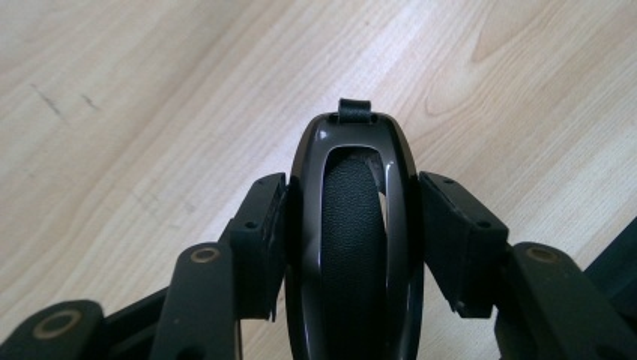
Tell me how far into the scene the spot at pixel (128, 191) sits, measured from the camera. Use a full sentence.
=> The camera sees the spot at pixel (128, 191) at a depth of 0.211 m.
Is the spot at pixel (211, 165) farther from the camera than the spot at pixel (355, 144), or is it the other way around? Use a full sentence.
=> Depth comparison of the spot at pixel (211, 165) and the spot at pixel (355, 144): the farther is the spot at pixel (211, 165).
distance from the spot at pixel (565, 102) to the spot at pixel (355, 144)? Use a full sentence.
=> The distance of the spot at pixel (565, 102) from the spot at pixel (355, 144) is about 0.164 m.
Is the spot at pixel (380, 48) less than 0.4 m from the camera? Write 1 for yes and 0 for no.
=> 1
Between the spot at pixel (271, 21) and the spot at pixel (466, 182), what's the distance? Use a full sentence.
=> The 3D distance between the spot at pixel (271, 21) and the spot at pixel (466, 182) comes to 0.157 m.
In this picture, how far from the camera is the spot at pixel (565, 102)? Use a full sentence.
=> From the lens, the spot at pixel (565, 102) is about 0.189 m away.
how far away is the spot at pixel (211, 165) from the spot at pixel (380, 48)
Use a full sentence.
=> The vector from the spot at pixel (380, 48) to the spot at pixel (211, 165) has a length of 0.129 m.
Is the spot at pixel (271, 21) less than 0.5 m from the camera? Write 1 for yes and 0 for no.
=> 1
